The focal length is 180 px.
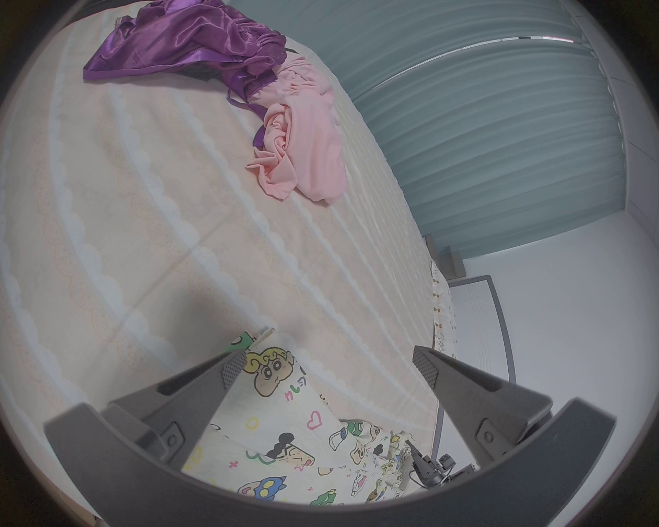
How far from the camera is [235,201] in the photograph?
0.561 feet

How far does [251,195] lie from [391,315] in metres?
0.39

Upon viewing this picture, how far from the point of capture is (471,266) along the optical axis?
1389 mm

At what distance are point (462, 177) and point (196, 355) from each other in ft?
5.38

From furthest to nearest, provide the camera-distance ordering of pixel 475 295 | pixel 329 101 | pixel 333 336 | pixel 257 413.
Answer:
pixel 475 295
pixel 329 101
pixel 333 336
pixel 257 413

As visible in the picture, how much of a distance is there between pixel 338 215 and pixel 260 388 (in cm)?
29.2

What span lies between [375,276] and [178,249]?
354 mm

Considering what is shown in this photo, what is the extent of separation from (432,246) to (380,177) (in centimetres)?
116.0

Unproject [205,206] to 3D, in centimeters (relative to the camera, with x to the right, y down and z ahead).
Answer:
(-11.7, -5.5, 14.5)

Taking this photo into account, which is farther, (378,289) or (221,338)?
(378,289)

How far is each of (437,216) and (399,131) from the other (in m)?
0.76

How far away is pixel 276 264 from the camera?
0.647 ft

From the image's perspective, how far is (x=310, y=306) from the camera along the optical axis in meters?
0.22

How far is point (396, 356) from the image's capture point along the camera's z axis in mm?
385

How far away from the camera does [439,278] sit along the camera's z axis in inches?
40.54

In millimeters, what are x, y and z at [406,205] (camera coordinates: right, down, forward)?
(482, -359, 1018)

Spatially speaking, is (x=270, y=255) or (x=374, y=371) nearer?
(x=270, y=255)

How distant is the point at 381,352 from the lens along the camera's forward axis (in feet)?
1.09

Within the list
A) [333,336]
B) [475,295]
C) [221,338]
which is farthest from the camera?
[475,295]

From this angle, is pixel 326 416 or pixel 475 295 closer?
pixel 326 416

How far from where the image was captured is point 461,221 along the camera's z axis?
1297 mm

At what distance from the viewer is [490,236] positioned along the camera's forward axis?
1259mm

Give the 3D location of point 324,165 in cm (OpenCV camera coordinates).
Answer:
(-0.5, -13.9, 23.2)
